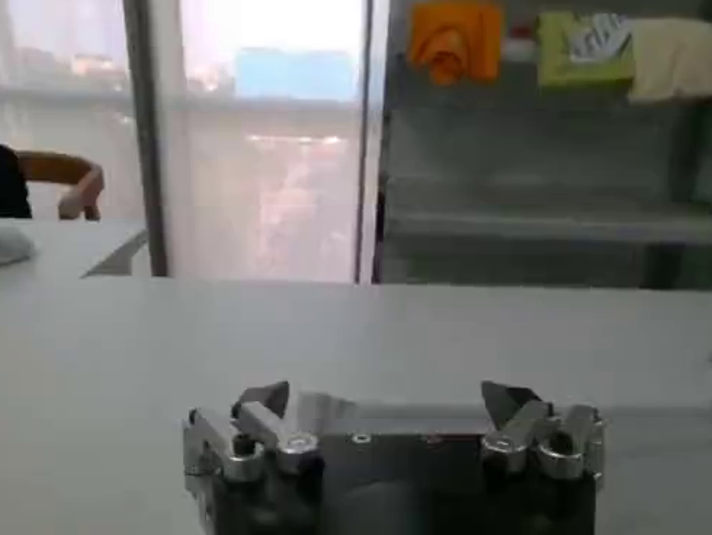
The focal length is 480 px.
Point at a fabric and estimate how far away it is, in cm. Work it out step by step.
Pixel: (455, 44)
Edge pixels: (411, 40), (501, 46)
Size in the image = √((501 − 411)² + (46 − 40)²) = 90 px
Actual size ≈ 17.6 cm
Distance from the camera = focal length × actual size / size in the image = 480 × 17.6 / 90 = 93.9 cm
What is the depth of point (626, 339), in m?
0.427
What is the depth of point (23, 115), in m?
1.528
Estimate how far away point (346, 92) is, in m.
1.476
